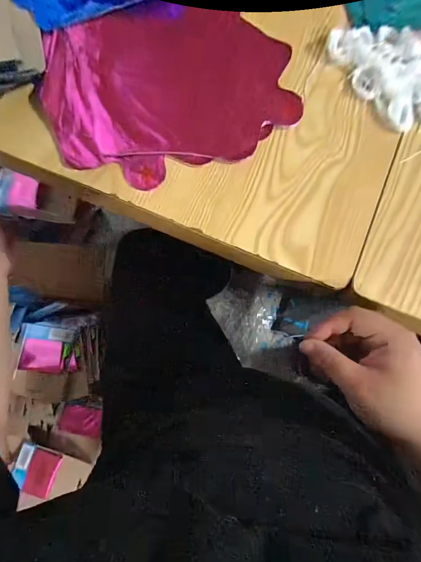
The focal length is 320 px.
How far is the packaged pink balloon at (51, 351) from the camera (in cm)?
67.3
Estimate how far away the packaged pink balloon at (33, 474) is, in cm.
66.9
